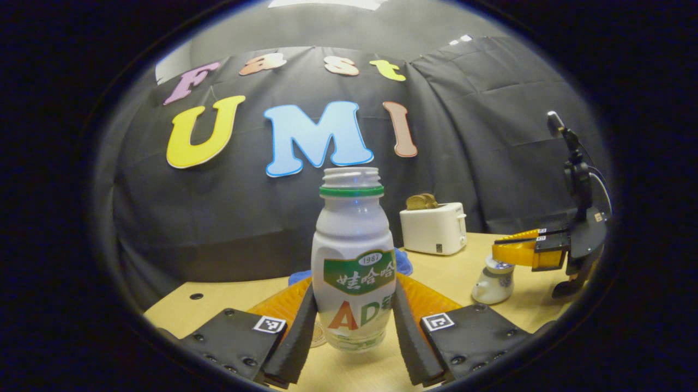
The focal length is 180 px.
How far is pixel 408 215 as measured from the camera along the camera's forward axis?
584mm

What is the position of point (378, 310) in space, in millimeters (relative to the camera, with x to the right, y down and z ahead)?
(21, 88, 99)

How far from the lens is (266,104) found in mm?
524

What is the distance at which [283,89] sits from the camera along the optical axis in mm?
546

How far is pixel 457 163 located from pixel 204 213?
3.791 feet

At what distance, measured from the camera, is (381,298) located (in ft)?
0.318

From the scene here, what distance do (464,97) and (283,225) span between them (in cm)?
119.0

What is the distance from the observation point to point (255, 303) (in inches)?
13.03

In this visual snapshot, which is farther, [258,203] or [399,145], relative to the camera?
[399,145]

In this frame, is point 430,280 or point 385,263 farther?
point 430,280

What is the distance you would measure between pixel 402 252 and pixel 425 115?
2.708ft

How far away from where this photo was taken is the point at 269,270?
498 mm

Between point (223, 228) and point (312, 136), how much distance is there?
47.2 centimetres

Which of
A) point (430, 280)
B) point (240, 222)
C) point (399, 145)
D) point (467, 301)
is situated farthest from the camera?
point (399, 145)

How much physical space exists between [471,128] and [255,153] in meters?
1.062

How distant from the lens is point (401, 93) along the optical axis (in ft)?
2.483

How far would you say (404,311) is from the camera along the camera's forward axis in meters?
0.079

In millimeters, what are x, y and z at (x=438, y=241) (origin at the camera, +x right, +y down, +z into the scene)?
(274, 142, 467)

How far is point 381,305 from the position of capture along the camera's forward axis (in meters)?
0.099

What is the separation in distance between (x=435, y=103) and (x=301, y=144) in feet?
2.865

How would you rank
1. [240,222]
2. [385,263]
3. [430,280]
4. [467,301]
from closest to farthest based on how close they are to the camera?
[385,263]
[467,301]
[430,280]
[240,222]

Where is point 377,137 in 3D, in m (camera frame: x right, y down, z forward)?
(0.119, -0.294, 0.667)

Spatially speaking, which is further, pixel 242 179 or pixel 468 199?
pixel 468 199
